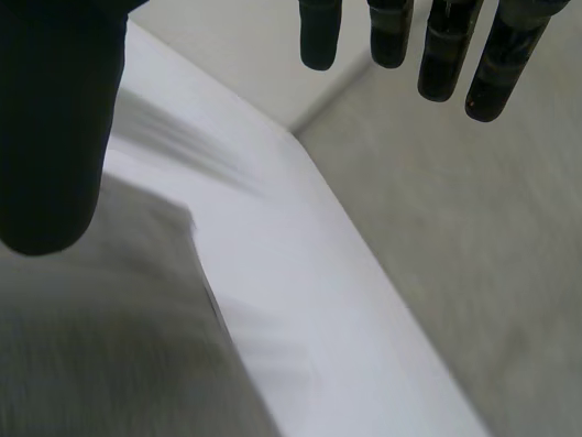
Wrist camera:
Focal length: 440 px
does the surface at 332,316 sit further than 30 cm away from the lens
Write 1 for yes and 0 for no.
Answer: 1
Which is nearer in depth, the surface at 191,350 or the surface at 568,215?
Answer: surface at 191,350
distance camera the surface at 457,162
Measure in centimeters. Number only.
Answer: 72.5
Distance of the surface at 176,240 from the lens (centimeters)? Number only.
Answer: 33.1
what is distance of the surface at 215,284 to the camera
Measure in centimeters. Number only.
Answer: 33.2
